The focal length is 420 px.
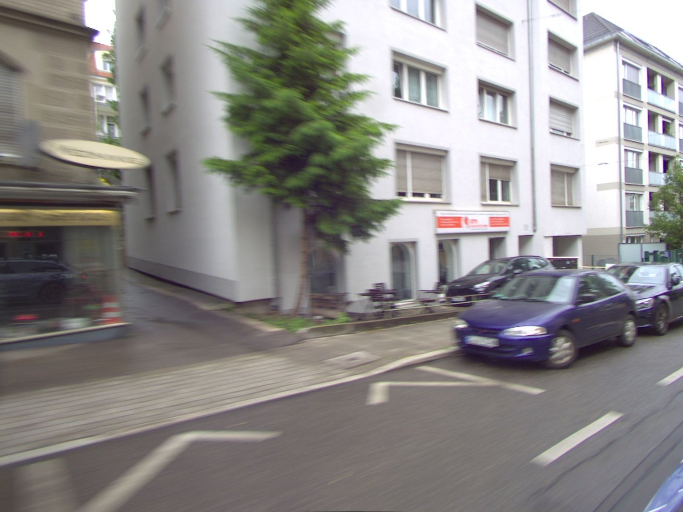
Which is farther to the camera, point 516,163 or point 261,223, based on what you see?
point 516,163

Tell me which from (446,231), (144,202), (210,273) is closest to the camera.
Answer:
(210,273)

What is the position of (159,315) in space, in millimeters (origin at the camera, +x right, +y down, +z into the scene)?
(-4217, 1322, 10014)

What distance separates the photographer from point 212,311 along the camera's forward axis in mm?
9830

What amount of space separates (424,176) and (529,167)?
6.54m

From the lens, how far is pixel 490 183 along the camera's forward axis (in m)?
17.9

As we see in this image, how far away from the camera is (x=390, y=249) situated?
13827 millimetres

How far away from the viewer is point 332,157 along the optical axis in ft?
27.8

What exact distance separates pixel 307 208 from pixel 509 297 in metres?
4.96

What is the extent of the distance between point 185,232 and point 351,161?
703 centimetres

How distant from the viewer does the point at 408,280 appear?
48.3ft

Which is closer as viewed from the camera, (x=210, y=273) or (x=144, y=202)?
(x=210, y=273)

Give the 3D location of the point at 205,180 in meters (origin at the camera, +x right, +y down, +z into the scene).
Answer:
(-3.70, -1.98, 11.70)

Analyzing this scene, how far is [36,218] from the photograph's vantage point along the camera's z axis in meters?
7.11

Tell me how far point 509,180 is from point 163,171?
14018 mm

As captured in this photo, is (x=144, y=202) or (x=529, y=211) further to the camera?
(x=529, y=211)

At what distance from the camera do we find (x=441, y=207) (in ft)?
49.2

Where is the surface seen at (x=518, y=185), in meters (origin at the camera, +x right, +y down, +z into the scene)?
(7.67, -2.93, 18.04)

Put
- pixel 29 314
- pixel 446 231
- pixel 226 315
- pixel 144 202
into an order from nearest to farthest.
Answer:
pixel 29 314 → pixel 226 315 → pixel 446 231 → pixel 144 202

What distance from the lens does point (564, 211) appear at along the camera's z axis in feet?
63.4

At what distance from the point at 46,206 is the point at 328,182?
5127 millimetres

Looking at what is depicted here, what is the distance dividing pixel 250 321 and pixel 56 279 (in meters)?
3.57

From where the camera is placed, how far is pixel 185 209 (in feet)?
43.2
